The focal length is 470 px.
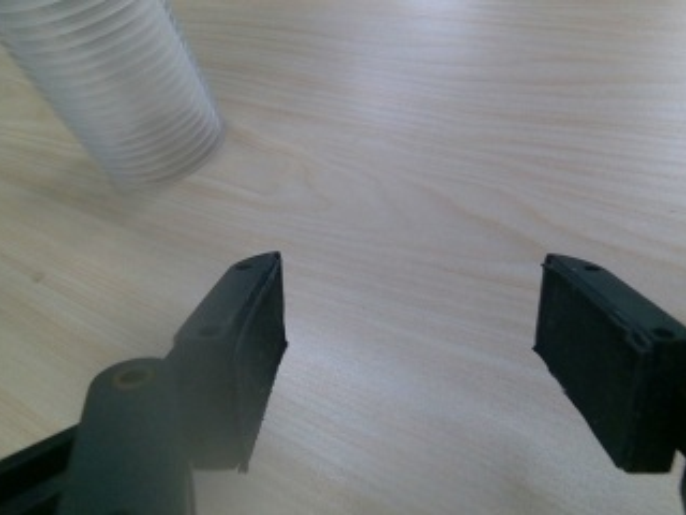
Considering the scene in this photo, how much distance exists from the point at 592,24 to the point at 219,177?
0.228 m

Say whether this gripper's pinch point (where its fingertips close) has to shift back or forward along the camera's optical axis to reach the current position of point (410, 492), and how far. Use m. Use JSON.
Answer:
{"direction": "forward", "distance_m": 0.023}

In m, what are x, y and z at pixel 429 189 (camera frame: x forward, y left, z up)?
(0.206, -0.039, 0.030)

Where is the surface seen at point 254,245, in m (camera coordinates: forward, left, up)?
(0.207, 0.038, 0.005)

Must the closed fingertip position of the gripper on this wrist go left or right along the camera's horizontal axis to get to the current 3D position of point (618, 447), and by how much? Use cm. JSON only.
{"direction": "right", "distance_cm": 3.0}

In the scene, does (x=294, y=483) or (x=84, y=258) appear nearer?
(x=294, y=483)

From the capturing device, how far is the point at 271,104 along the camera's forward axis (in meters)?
0.272

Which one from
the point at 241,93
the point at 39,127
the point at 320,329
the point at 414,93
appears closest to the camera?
the point at 320,329

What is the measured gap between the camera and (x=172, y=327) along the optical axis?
18.9cm

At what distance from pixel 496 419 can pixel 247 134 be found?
0.194 m

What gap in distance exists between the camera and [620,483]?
0.124 m

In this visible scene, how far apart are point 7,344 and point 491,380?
0.195 meters

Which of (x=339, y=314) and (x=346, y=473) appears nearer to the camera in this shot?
(x=346, y=473)

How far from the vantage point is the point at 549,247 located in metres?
0.175

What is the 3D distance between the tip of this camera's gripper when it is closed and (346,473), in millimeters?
68

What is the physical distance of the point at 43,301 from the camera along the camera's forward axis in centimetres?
21.2

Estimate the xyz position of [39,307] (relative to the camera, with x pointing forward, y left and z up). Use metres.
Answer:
(0.210, 0.132, -0.022)

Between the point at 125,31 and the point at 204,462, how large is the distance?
0.619 feet

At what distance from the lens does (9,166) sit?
285 mm

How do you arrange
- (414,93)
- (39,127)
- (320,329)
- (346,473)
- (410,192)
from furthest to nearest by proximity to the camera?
(39,127) > (414,93) > (410,192) > (320,329) > (346,473)

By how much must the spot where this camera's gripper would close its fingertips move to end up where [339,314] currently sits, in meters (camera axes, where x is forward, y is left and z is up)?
(0.065, 0.016, -0.015)

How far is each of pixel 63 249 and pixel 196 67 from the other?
111 mm

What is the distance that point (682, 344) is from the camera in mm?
65

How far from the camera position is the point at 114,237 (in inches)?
9.01

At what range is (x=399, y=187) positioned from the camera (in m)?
0.211

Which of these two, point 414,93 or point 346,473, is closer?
point 346,473

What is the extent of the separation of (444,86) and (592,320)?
7.91 inches
